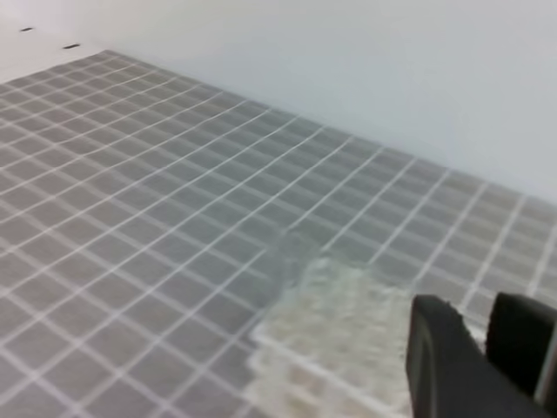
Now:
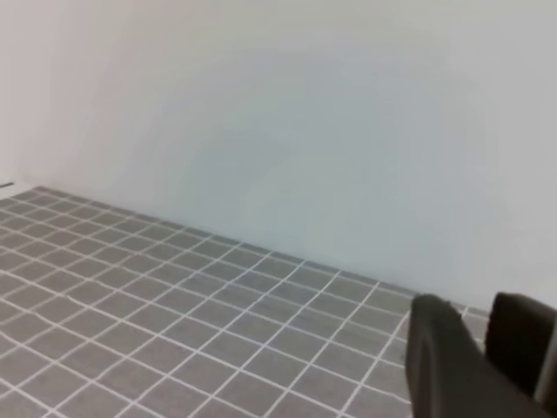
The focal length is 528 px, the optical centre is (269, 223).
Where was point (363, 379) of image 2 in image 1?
[403, 228]
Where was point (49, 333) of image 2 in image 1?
[154, 176]
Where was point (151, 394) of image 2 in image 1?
[243, 225]
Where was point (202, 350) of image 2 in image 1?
[277, 198]
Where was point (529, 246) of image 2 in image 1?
[550, 135]
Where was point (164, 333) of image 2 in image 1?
[244, 184]
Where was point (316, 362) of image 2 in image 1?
[366, 214]
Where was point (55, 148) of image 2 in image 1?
[125, 14]
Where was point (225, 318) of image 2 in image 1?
[292, 177]
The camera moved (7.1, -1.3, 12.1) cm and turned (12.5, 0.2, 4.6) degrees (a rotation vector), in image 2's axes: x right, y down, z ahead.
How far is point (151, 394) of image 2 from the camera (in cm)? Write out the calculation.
In image 1: (243, 225)
Lens distortion: small
Corrected for the turn = (243, 225) rotated by (-12.5, -0.2, -4.6) degrees = (245, 344)
Disparity in x = 245 − 151 = 94 px
Pixels from centre = 245 − 269 = -24 px
Depth = (focal length × move right − pixels from centre × move ahead) ÷ disparity = (528 × 7.1 − (-24) × 12.1) ÷ 94 = (3748.8 − (-290.4)) ÷ 94 = 4039.2 ÷ 94 = 43.0 cm
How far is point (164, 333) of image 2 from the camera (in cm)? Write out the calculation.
In image 1: (244, 184)
Lens distortion: small
Corrected for the turn = (244, 184) rotated by (-12.5, -0.2, -4.6) degrees = (244, 302)
Disparity in x = 244 − 164 = 80 px
Pixels from centre = 244 − 269 = -25 px
Depth = (focal length × move right − pixels from centre × move ahead) ÷ disparity = (528 × 7.1 − (-25) × 12.1) ÷ 80 = (3748.8 − (-302.5)) ÷ 80 = 4051.3 ÷ 80 = 50.6 cm
